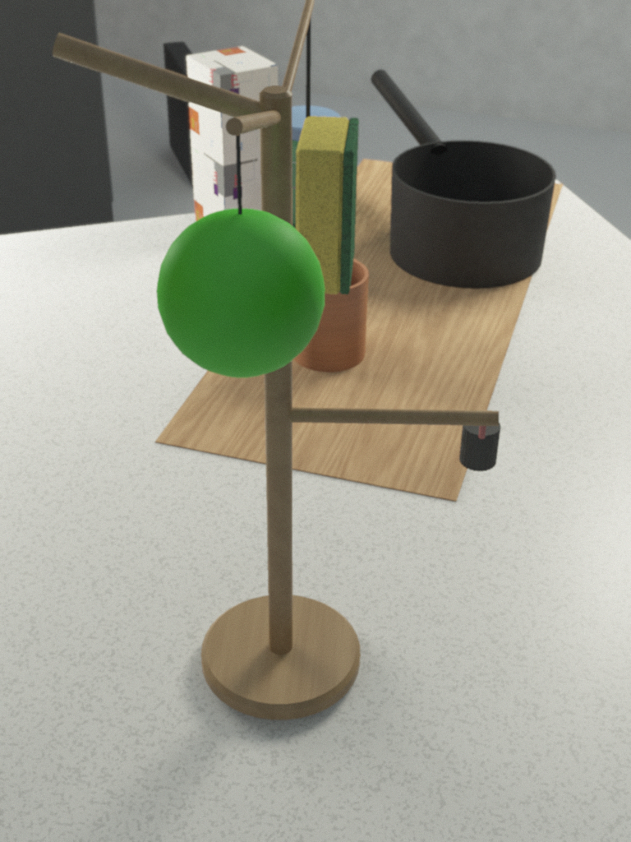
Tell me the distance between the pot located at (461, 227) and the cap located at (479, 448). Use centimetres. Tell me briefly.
53.9 centimetres or so.
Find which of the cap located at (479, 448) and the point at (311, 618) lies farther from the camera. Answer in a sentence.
The point at (311, 618) is more distant.
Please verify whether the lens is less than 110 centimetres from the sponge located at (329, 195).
yes
